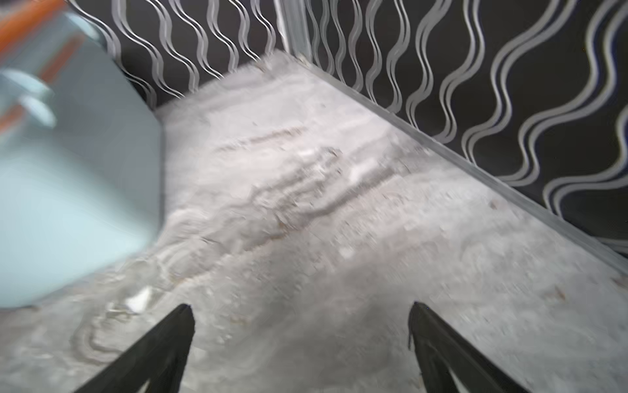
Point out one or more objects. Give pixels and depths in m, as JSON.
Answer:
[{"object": "blue-grey kit", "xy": [68, 187], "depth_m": 0.150}]

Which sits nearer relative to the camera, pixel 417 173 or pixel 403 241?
pixel 403 241

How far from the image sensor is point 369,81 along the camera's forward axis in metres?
0.30

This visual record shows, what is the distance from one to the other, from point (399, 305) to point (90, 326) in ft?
0.80

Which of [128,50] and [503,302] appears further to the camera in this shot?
[128,50]

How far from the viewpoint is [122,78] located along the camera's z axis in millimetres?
269

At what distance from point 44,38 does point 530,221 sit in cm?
39.4

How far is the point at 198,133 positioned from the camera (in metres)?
0.32

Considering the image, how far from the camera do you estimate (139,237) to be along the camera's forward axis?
20.5 cm

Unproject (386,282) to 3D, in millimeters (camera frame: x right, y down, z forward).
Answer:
(60, 61, 160)

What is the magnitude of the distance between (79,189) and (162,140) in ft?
0.61

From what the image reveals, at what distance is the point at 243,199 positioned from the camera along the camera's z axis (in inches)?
9.02

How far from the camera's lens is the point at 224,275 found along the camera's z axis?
184 millimetres

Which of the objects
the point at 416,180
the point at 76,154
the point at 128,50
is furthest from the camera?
the point at 128,50

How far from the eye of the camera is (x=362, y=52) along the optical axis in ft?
0.97

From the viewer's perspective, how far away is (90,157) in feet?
0.54

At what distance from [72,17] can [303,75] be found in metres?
0.27

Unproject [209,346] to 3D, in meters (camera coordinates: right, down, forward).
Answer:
(-0.067, 0.101, 0.155)
